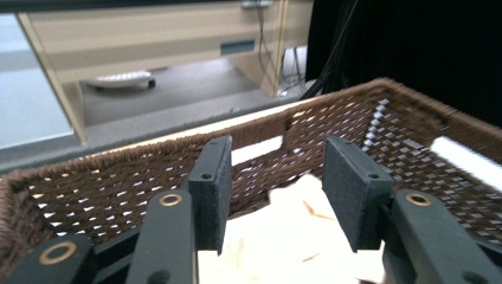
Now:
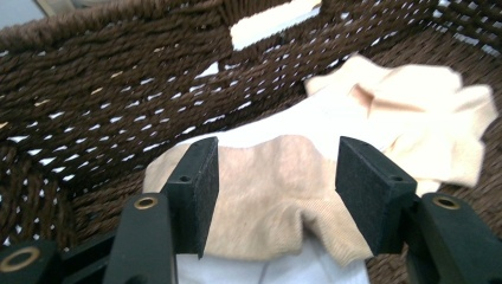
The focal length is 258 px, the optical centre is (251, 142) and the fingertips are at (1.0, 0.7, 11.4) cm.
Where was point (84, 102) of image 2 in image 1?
[111, 201]
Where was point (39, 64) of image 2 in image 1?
[93, 178]
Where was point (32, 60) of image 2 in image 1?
[90, 175]
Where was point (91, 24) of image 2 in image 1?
[133, 156]
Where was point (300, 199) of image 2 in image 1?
out of view
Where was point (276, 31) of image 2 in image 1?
[249, 158]
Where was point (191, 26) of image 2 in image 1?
[192, 157]
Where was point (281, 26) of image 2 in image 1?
[252, 156]
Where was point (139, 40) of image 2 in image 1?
[158, 165]
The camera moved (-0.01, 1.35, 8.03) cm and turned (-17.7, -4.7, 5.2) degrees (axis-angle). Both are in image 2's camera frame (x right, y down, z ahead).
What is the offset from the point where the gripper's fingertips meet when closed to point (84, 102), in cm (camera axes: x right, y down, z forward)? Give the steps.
Match in image 1: (111, 201)
Lens distortion: small
Without the rotation = (111, 201) rotated by (17.7, 4.7, -5.2) degrees = (143, 130)
Parallax in x = 143 − 84 = 59 px
Pixels from centre = 143 − 251 = -108 px
Depth = (focal length × move right − pixels from centre × move ahead) / parallax = (258 × (-0.01) − (-108) × 8.03) / 59 = (-2.58 − (-867.24)) / 59 = 864.66 / 59 = 14.7 cm
Right of the camera = (x − centre x) × depth / focal length = (84 − 251) × 14.7 / 258 = -9.5 cm
Down from the camera = (y − centre y) × depth / focal length = (102 − 142) × 14.7 / 258 = -2.3 cm
Offset = (right, down, depth) − fingertips = (-9.5, -2.3, 14.7) − (1.0, 0.7, 11.4) = (-10.5, -3.0, 3.3) cm
Between the fingers? no
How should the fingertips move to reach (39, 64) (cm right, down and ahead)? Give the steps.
Match in image 1: (93, 178)
Lens distortion: small
Without the rotation = (93, 178) rotated by (17.7, 4.7, -5.2) degrees = (121, 111)
Parallax in x = 121 − 39 = 82 px
Pixels from centre = 121 − 251 = -130 px
Depth = (focal length × move right − pixels from centre × move ahead) / parallax = (258 × (-0.01) − (-130) × 8.03) / 82 = (-2.58 − (-1043.9)) / 82 = 1041.32 / 82 = 12.7 cm
Right of the camera ≈ -10.6 cm
Down from the camera ≈ -3.9 cm
Offset = (right, down, depth) − fingertips = (-10.6, -3.9, 12.7) − (1.0, 0.7, 11.4) = (-11.6, -4.6, 1.3) cm
Between the fingers? no
